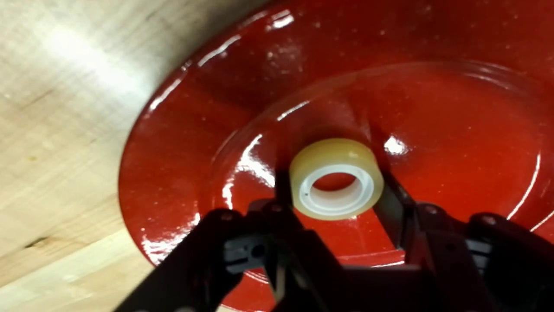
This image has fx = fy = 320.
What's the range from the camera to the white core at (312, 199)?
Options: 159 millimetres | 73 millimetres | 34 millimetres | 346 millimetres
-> 159 millimetres
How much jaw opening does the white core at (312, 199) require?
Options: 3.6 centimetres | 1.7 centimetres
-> 3.6 centimetres
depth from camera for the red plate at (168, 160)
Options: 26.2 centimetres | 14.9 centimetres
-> 14.9 centimetres
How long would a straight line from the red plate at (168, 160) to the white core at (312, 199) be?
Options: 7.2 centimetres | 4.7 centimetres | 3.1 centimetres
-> 7.2 centimetres
